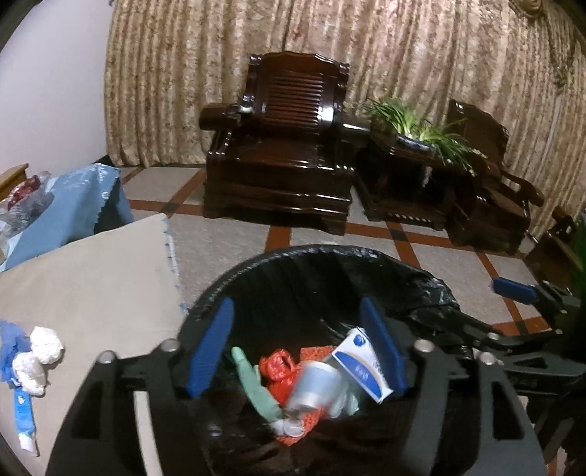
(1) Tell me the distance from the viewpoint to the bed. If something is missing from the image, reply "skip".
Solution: skip
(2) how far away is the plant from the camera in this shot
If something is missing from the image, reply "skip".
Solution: About 121.5 cm.
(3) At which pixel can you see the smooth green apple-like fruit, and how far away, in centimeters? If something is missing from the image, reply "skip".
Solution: skip
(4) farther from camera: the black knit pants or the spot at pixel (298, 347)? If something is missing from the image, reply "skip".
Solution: skip
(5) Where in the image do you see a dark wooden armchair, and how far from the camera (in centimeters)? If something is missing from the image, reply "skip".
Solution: (285, 143), 146.3 cm
